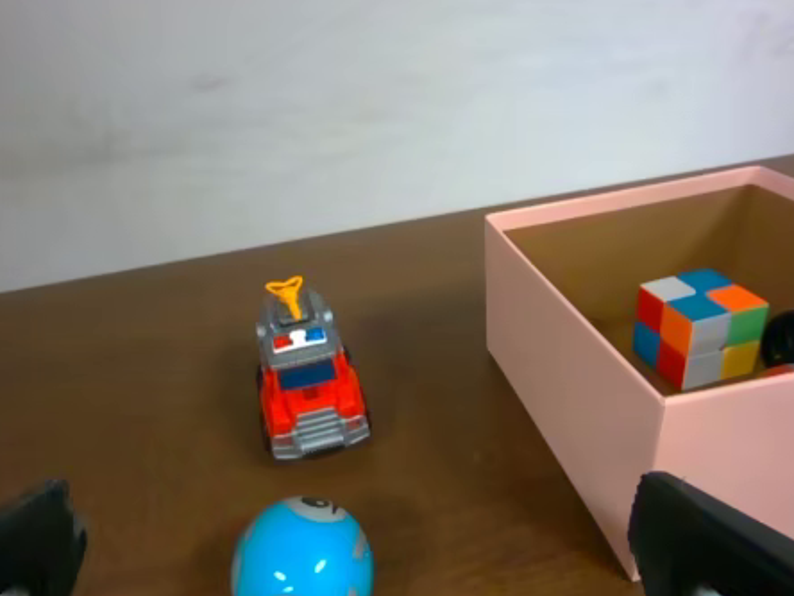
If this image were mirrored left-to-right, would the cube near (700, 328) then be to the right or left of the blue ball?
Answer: left
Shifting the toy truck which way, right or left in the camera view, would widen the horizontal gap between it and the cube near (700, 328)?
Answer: left
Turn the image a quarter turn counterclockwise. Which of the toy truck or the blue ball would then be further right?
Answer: the blue ball
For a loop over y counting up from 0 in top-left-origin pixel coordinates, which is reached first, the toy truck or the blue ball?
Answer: the toy truck
